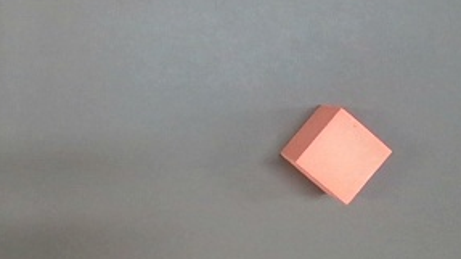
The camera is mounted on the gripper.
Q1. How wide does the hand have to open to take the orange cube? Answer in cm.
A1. 7.7 cm

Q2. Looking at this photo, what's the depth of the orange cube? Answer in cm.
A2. 53.0 cm

